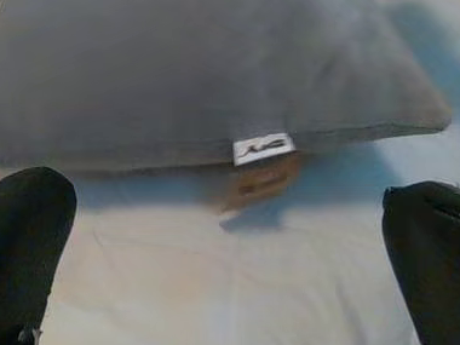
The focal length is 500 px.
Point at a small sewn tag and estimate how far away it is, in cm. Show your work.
Pixel: (279, 144)
Edges: (233, 154), (292, 139)
Apparent size = sqrt((292 - 233)^2 + (154 - 139)^2) = 61 px
Real size ≈ 3.0 cm
Distance from the camera = focal length * real size / apparent size = 500 * 3.0 / 61 = 24.6 cm
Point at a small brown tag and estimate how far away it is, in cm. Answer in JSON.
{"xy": [265, 180], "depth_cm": 27.6}
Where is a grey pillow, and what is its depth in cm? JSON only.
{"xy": [176, 21], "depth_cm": 23.7}
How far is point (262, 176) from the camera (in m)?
0.272
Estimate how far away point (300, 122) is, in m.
0.244
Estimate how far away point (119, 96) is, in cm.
25.0
